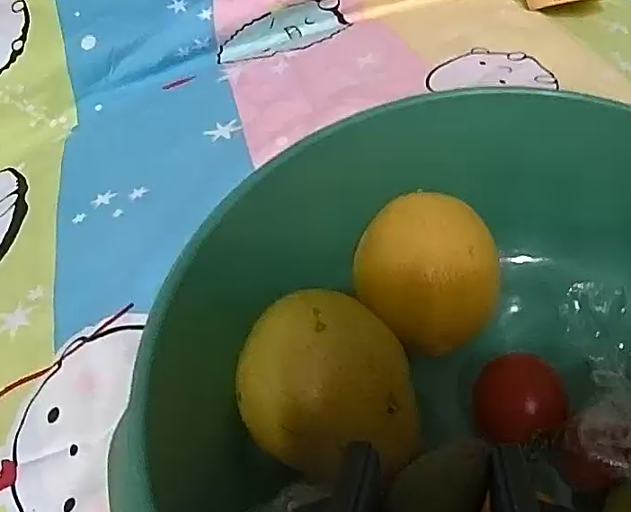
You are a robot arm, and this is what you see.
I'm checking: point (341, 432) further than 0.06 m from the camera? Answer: yes
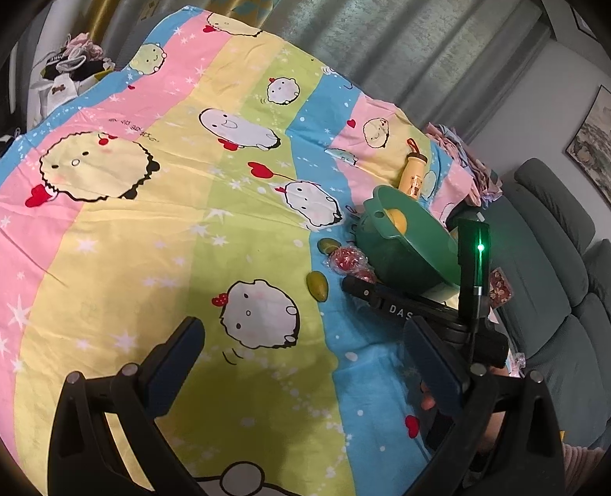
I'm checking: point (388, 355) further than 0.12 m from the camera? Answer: yes
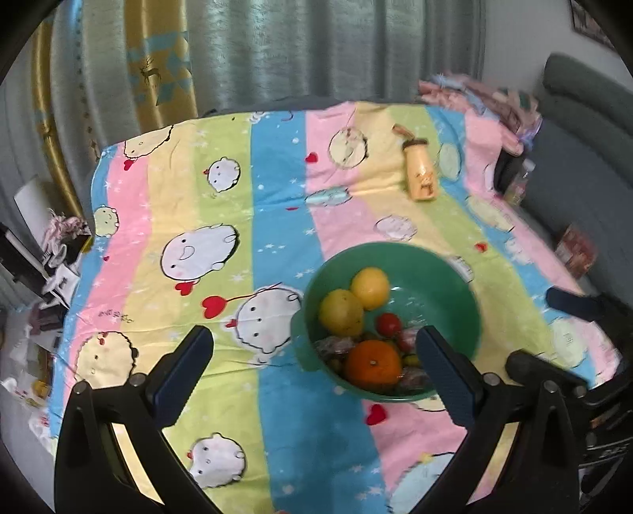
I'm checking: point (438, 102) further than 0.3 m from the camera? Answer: yes
